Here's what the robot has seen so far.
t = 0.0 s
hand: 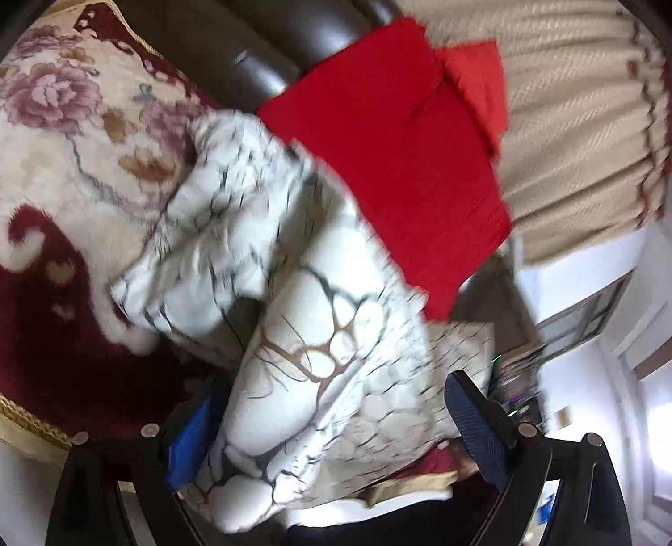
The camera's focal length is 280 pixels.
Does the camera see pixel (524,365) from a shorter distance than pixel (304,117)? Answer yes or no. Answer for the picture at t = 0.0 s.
No.
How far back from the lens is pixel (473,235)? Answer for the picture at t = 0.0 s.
0.846 m.
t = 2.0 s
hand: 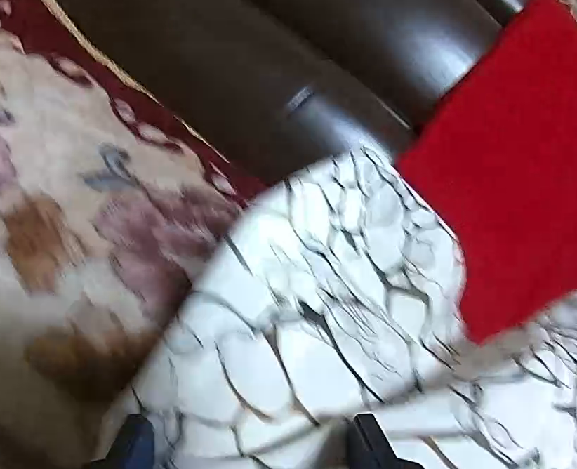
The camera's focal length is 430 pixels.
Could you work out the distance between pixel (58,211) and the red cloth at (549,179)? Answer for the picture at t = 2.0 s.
0.659 m.
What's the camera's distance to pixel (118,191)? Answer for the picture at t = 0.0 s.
0.152 m.
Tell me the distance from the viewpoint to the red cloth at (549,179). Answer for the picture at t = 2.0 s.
0.586 m.
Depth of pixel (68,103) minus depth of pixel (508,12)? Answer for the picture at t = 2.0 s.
-0.304 m.
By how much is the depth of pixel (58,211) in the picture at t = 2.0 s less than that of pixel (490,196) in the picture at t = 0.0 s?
0.587 m.
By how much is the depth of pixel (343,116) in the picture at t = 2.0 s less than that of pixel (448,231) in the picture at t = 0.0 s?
0.265 m.
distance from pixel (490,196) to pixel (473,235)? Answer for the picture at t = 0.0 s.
0.149 m.
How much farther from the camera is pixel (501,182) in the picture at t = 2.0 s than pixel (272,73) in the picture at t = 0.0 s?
0.118 m.
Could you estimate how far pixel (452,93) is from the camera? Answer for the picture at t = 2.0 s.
0.568 m.
